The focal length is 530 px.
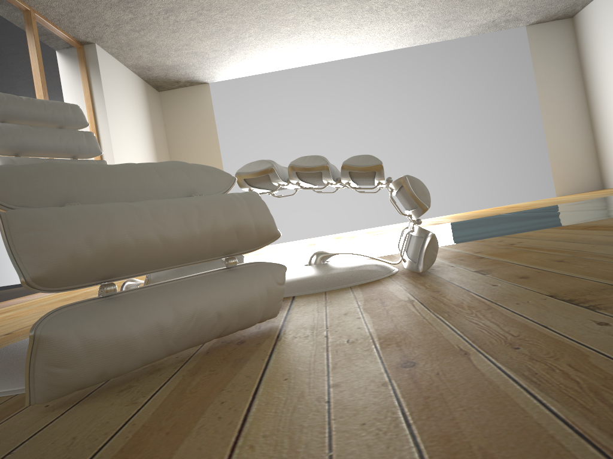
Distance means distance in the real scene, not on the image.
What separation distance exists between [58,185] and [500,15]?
7059 millimetres

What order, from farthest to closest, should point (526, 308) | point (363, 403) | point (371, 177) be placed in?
1. point (371, 177)
2. point (526, 308)
3. point (363, 403)

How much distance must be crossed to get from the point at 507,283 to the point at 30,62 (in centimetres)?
450

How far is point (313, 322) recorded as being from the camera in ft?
3.68

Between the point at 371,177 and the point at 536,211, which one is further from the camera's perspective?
the point at 536,211

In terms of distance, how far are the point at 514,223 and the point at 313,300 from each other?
87.8 inches

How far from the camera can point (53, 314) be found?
2.58 ft

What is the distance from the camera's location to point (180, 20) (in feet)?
17.5

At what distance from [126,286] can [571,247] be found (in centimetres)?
161

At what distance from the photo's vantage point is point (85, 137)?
245 cm

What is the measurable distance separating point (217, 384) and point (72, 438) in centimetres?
20

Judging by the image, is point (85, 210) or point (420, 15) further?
point (420, 15)

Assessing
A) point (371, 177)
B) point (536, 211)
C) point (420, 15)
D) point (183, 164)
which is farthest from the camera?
point (420, 15)

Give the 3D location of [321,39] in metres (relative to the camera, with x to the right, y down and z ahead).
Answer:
(0.18, -2.17, 6.61)

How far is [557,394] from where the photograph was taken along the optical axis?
0.52 meters

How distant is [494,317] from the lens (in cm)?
89

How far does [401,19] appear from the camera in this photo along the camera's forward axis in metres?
6.38

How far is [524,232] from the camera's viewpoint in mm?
2462

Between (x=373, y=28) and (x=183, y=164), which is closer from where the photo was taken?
(x=183, y=164)

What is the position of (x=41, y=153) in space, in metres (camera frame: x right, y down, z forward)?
(-1.13, -0.26, 2.27)

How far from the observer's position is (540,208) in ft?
15.2

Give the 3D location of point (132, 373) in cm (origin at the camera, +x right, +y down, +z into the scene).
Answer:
(-30, 28, 93)

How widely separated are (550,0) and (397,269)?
622cm
